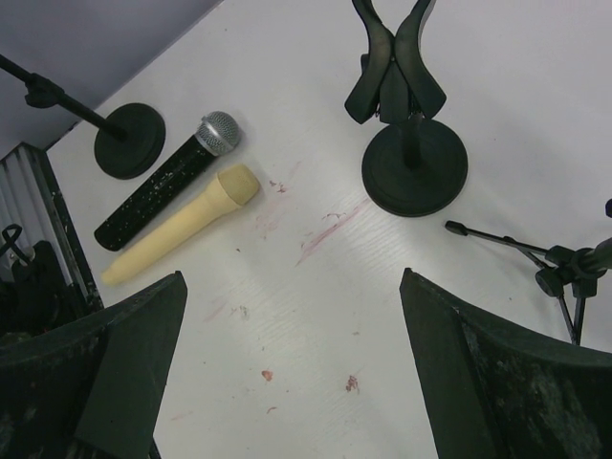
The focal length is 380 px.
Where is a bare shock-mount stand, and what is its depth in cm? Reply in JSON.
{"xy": [415, 162], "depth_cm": 38.0}
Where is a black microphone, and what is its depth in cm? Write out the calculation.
Location: (215, 139)
Edge pixels: (104, 247), (232, 119)
Apparent size = √((232 - 104)² + (247 - 119)²) = 181 px
Actual size ≈ 23.2 cm
Distance = focal length · actual size / apparent size = 380 · 23.2 / 181 = 48.7 cm
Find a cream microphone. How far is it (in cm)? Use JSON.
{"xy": [234, 185], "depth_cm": 42.4}
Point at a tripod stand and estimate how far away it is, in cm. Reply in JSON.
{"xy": [579, 268], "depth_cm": 26.5}
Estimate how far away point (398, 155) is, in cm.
39.9
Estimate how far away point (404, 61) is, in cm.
19.1
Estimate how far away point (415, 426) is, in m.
0.352
